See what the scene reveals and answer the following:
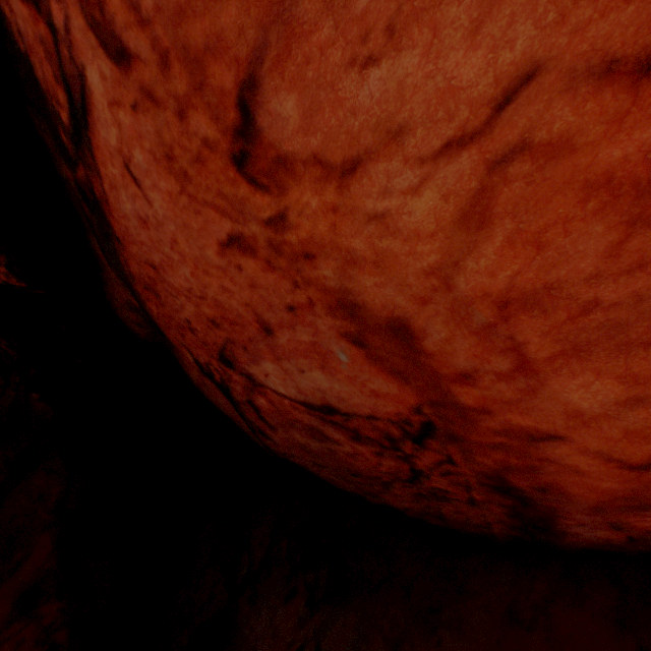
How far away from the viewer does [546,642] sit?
9.56 feet

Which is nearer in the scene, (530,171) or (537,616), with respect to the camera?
(530,171)

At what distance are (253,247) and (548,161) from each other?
7.47ft

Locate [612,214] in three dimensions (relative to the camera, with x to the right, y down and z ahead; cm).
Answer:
(137, -53, 155)

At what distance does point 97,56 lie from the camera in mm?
2979

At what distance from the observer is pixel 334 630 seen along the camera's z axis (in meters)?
3.88

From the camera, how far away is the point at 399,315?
2430 millimetres

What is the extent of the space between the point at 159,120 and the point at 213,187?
2.49 feet

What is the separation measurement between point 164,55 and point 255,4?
3.27 ft

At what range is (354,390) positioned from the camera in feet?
10.6

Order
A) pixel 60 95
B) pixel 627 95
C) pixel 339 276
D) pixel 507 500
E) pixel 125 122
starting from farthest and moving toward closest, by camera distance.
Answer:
1. pixel 60 95
2. pixel 125 122
3. pixel 507 500
4. pixel 339 276
5. pixel 627 95

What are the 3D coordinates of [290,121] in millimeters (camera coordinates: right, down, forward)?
(-232, -1349, 2152)

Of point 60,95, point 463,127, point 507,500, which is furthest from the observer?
point 60,95

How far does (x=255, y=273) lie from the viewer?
3.21 meters

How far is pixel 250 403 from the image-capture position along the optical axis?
4914mm

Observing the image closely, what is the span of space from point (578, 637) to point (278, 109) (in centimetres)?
491

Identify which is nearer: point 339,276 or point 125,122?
point 339,276

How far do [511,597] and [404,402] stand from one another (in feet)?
7.95

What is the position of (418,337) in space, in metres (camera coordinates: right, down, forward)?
(0.69, 0.09, 2.42)

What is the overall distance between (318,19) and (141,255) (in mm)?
3910

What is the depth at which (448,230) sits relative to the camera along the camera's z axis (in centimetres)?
193

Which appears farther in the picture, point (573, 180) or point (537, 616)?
point (537, 616)

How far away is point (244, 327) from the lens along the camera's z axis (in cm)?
387
